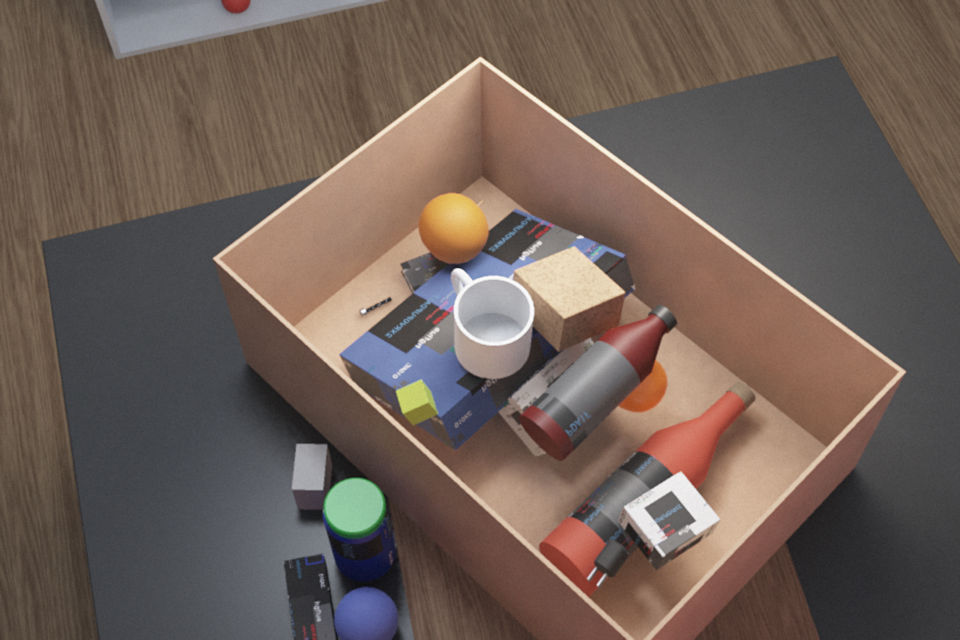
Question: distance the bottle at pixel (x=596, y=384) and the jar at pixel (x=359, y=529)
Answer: ~0.28 m

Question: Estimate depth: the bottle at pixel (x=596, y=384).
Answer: ~1.36 m

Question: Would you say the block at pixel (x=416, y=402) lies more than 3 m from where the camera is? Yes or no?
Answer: no

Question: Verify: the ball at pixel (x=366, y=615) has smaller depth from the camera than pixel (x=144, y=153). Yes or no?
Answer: yes

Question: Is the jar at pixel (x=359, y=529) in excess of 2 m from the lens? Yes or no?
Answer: no

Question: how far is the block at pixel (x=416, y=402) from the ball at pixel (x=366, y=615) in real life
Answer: ~0.22 m

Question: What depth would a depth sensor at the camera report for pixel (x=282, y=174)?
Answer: ~2.58 m

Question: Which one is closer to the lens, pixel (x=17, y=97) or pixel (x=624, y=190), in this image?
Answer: pixel (x=624, y=190)

